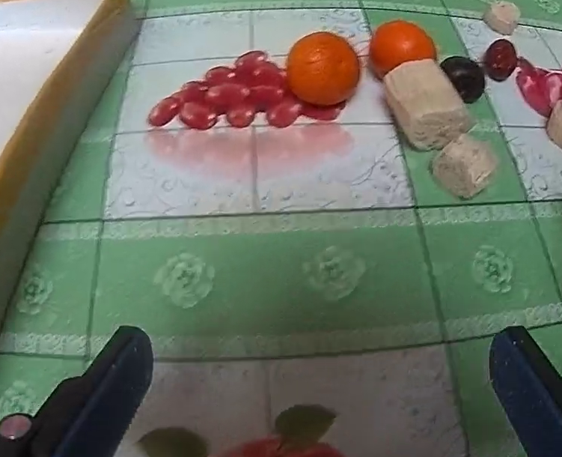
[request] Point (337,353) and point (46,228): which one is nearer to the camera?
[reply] Point (337,353).
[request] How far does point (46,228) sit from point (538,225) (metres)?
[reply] 0.220 m.
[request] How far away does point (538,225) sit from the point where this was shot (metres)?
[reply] 0.186 m.
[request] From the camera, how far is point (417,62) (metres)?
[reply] 0.190 m.
